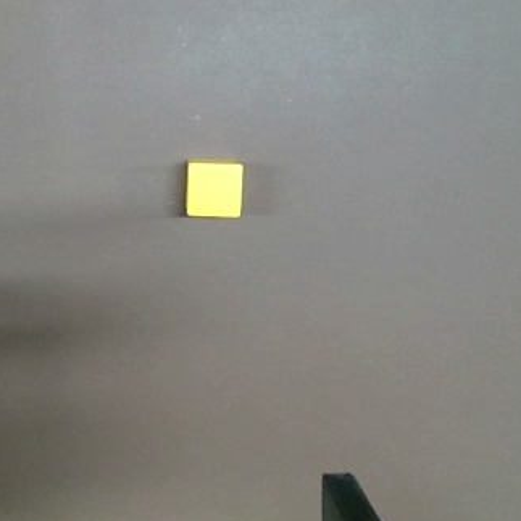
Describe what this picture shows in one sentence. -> A yellow cube sits on a plain grey surface, with a dark gripper tip visible at the bottom edge.
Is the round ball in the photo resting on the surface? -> It's a cube, not a ball.
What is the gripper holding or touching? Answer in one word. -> Nothing
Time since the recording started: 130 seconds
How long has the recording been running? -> 130 seconds
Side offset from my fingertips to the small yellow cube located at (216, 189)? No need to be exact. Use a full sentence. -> Compared with the fingertips, the small yellow cube located at (216, 189) sits off to the side by 5 centimeters right.
